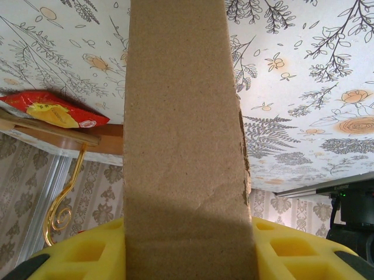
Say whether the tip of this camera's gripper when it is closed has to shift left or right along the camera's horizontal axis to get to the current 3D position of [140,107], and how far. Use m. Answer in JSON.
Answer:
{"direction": "left", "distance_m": 0.017}

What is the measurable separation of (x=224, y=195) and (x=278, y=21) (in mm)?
99

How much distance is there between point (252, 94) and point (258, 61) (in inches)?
1.63

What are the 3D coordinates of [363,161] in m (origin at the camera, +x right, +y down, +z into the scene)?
(0.230, 0.028, 0.296)

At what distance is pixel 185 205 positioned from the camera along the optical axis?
0.07 metres

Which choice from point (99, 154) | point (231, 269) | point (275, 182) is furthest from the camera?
point (99, 154)

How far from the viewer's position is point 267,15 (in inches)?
4.54

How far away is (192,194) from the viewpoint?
0.07 metres

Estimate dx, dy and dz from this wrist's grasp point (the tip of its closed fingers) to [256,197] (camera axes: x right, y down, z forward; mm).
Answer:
(220, 154, 647)

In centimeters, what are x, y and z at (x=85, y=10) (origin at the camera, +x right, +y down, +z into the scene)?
(-6.1, -7.6, 13.3)

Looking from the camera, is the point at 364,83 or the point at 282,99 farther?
the point at 282,99

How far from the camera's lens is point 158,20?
0.281 feet

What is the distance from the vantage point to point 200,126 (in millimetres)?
74

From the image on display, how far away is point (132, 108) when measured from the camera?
0.08m

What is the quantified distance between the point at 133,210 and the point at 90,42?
0.453 ft

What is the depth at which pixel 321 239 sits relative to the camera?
69mm

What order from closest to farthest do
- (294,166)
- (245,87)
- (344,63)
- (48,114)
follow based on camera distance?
(344,63) < (245,87) < (48,114) < (294,166)

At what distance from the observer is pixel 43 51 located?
0.585 ft

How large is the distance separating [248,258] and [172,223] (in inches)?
0.95

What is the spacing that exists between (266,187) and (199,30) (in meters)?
0.61

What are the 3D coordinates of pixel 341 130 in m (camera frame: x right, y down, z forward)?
(0.151, -0.009, 0.223)

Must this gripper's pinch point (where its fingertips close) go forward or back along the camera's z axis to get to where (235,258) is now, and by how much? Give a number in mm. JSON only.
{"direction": "back", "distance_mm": 28}

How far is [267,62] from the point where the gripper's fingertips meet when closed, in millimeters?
114

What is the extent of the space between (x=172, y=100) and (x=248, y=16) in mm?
75

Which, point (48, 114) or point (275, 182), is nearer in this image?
point (48, 114)

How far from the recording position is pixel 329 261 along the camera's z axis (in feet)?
0.19

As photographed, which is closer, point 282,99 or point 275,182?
point 282,99
